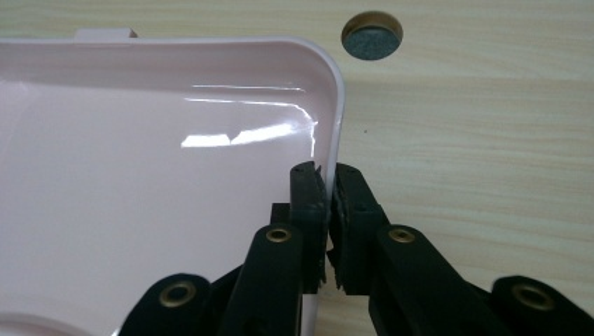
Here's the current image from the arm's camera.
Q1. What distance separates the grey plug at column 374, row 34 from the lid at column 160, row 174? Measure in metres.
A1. 0.200 m

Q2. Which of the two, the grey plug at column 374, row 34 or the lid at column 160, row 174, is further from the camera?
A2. The grey plug

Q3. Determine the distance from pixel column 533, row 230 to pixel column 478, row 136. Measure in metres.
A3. 0.068 m

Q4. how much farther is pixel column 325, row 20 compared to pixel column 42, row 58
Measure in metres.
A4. 0.064 m

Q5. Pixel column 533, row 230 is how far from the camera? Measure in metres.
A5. 0.187 m

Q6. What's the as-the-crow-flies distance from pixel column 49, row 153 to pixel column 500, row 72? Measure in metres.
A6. 0.321 m

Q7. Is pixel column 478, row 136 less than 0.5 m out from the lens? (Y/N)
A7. Y

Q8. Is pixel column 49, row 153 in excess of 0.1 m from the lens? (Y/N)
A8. Y

